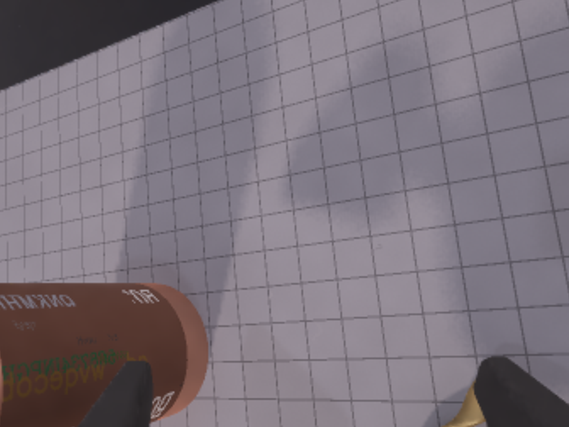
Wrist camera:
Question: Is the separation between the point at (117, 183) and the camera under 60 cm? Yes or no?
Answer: yes

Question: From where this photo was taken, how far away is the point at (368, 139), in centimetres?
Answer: 19.3 cm

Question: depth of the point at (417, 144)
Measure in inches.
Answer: 7.3 in

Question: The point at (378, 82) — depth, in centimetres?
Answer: 19.4 cm

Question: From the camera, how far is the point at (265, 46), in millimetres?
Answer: 215 mm

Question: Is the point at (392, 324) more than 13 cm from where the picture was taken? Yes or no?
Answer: yes

